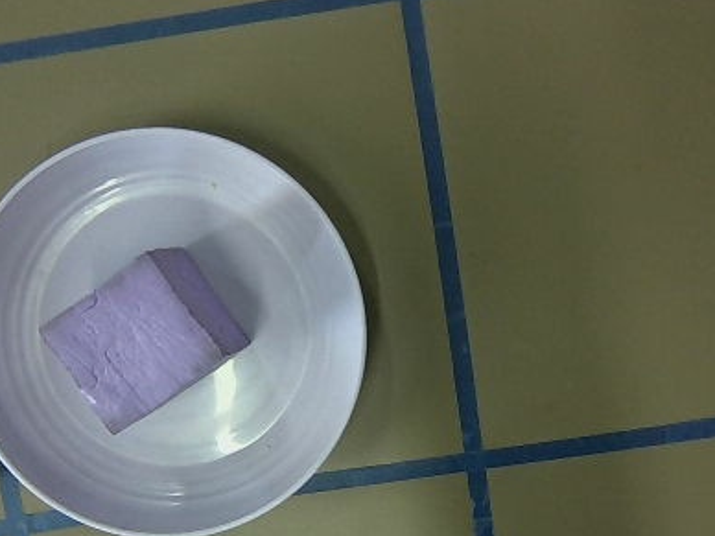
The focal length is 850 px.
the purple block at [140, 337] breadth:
3 inches
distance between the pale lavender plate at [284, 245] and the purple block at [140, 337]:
3 inches
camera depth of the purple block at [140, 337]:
15 inches
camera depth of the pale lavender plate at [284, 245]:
17 inches
